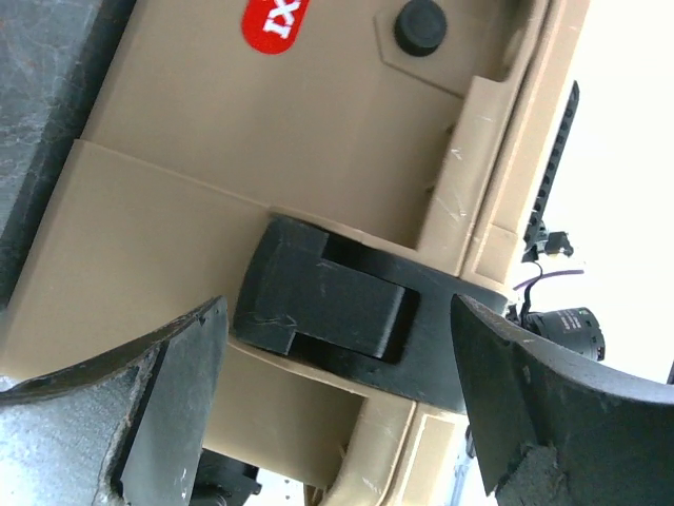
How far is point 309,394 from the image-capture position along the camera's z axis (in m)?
0.177

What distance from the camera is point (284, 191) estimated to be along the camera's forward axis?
0.593 ft

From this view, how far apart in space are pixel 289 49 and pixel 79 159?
4.06 inches

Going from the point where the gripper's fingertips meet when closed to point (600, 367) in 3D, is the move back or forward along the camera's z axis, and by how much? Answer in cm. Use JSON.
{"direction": "back", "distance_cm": 6.4}

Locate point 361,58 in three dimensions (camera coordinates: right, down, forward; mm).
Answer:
(8, -88, 186)

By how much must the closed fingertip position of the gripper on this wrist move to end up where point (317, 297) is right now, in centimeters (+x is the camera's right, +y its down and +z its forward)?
(-0.8, -0.3, 1.0)

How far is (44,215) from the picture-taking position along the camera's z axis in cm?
17.8

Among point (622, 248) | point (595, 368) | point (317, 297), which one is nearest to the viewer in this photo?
point (595, 368)

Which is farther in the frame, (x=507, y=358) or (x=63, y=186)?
(x=63, y=186)

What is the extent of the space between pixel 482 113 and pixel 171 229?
0.142 meters

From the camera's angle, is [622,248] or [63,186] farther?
[622,248]

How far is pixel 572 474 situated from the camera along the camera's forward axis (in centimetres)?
7.1

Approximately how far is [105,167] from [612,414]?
7.57 inches

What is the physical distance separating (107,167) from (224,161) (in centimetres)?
5.0

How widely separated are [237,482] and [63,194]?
15.78 inches

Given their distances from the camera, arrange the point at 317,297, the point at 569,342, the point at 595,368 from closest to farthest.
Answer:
the point at 595,368 → the point at 317,297 → the point at 569,342

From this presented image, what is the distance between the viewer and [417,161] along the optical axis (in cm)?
18.7

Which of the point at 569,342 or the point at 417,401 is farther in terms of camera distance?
the point at 569,342

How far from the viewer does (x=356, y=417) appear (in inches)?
6.95

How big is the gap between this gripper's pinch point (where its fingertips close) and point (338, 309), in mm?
10

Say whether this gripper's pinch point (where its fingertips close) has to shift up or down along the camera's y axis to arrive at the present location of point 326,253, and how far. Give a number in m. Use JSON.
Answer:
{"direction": "up", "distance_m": 0.020}

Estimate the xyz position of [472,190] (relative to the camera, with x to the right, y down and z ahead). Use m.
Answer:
(0.054, -0.027, 0.173)

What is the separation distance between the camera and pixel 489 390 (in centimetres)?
11.0

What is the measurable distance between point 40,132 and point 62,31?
0.042 meters

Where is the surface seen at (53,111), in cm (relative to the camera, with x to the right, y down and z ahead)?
(-12.4, -6.1, 17.5)

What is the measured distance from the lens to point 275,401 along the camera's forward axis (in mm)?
176

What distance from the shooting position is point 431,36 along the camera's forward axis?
0.589 ft
